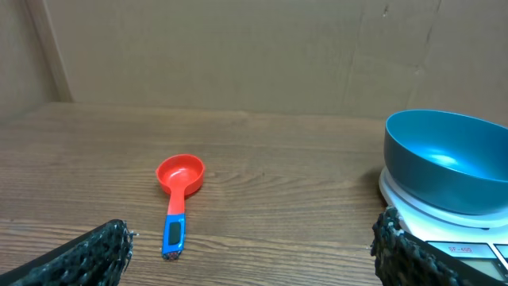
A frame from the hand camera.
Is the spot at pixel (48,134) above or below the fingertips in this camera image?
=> above
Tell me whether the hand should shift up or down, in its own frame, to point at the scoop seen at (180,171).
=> down
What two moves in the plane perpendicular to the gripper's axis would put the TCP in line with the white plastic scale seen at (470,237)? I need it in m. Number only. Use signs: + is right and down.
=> [+0.235, +0.142]
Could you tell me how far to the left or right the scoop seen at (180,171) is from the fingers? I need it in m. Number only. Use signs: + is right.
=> -0.110
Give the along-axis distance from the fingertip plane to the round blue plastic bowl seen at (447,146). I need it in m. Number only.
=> 0.265
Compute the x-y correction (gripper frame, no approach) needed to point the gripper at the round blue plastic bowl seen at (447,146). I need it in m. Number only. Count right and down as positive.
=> [+0.283, +0.097]
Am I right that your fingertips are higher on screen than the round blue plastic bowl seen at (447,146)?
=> no
